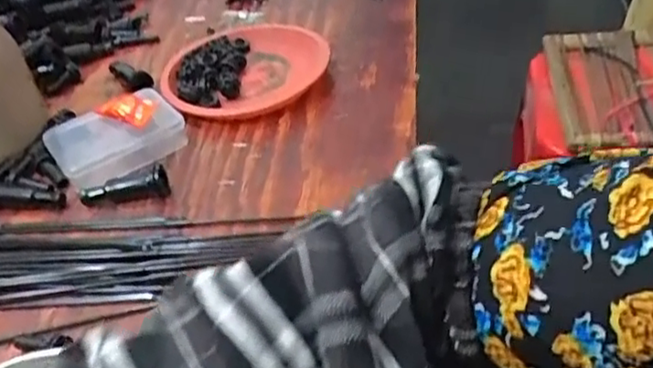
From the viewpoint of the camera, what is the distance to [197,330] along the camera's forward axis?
0.818ft

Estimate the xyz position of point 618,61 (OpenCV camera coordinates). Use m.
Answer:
(0.448, -0.187, 1.054)

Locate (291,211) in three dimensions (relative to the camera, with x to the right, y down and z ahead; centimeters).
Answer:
(-2.6, 2.0, 49.8)

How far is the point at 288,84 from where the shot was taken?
623mm

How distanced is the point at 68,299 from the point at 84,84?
0.988 feet

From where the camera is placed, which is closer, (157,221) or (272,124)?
(157,221)

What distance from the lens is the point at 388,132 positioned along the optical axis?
0.561 metres

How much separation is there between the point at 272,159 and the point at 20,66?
23.0 cm

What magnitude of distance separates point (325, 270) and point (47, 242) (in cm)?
32.9

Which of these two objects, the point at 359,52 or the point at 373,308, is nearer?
the point at 373,308

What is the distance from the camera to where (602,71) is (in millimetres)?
1051

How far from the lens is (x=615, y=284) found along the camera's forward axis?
0.205m

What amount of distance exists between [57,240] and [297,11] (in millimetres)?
373

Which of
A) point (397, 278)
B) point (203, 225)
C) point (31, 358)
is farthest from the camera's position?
point (203, 225)

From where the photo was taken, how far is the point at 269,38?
670 millimetres

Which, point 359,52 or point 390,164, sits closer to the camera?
point 390,164

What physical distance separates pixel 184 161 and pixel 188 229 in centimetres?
8.1

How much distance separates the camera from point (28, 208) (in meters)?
0.530

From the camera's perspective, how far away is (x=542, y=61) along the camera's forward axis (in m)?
1.089

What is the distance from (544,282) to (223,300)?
0.109m

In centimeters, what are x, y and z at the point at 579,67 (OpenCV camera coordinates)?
(39.5, -18.2, 107.3)

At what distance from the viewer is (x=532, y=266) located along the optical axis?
0.221 metres

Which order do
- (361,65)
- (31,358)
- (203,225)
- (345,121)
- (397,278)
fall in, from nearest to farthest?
(397,278) → (31,358) → (203,225) → (345,121) → (361,65)
